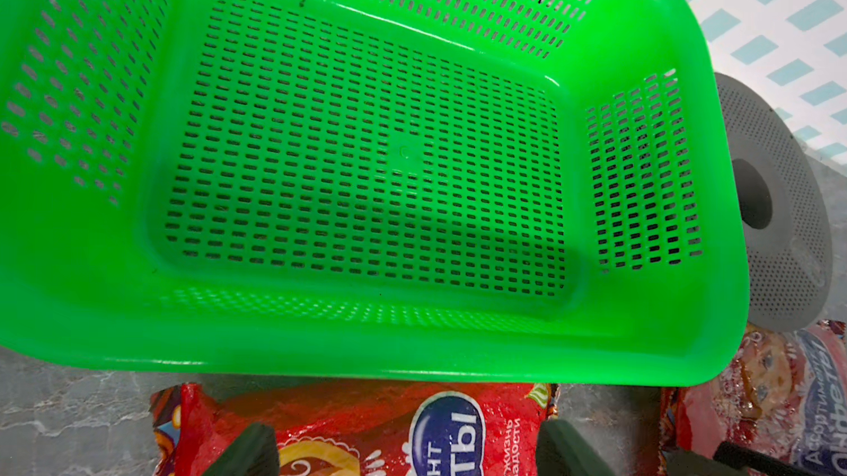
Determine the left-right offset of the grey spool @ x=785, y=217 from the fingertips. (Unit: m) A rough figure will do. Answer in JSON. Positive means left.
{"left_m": -0.31}
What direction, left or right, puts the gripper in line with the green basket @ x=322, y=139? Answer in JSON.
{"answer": "left"}
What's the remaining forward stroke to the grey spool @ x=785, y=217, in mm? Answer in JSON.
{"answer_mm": 213}
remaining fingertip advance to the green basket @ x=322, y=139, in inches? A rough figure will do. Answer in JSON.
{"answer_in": 7}
